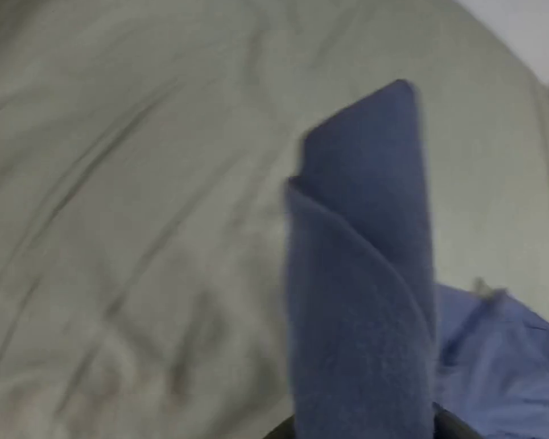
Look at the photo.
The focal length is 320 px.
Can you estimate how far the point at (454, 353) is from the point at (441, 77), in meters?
About 0.438 meters

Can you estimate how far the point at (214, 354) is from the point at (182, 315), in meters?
About 0.032 meters

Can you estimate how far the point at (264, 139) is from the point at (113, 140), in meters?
About 0.125 meters

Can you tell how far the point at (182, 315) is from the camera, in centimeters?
About 20.3 centimeters

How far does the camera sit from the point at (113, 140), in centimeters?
About 23.3 centimeters

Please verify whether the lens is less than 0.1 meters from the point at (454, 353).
Nope

